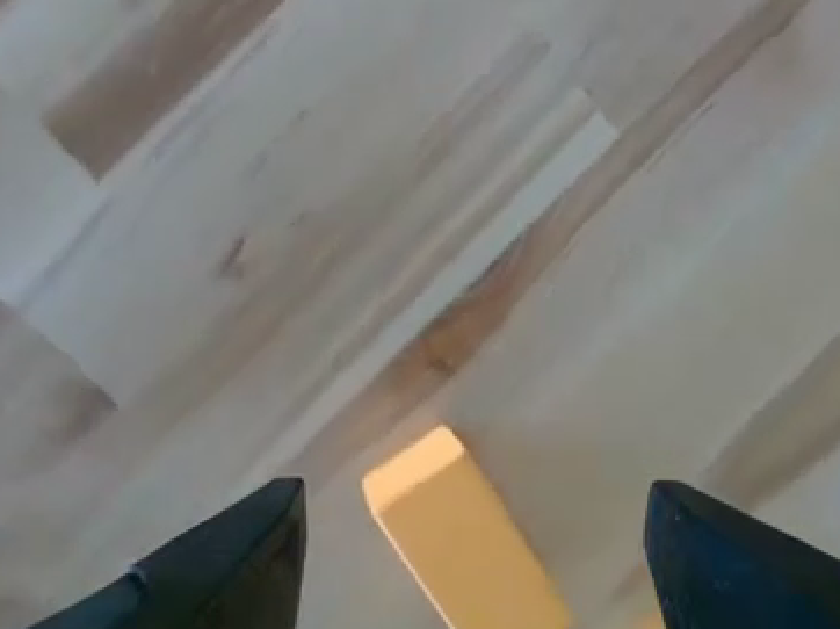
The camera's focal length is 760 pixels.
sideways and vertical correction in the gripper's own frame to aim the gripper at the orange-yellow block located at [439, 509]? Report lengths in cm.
Left 1 cm; down 4 cm.
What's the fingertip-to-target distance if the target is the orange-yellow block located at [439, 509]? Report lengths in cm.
8 cm.
